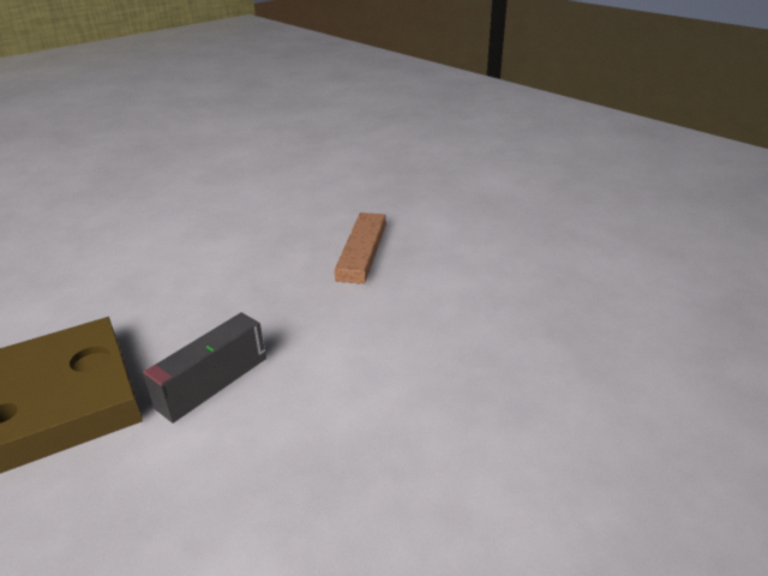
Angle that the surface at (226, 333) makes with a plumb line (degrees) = 90°
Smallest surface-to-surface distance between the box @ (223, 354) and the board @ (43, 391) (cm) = 0.7 centimeters
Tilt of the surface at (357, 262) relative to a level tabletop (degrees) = 0°
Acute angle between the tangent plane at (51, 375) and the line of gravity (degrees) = 90°
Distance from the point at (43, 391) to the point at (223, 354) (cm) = 9.2 centimeters
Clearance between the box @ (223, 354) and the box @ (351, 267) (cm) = 8.4 centimeters
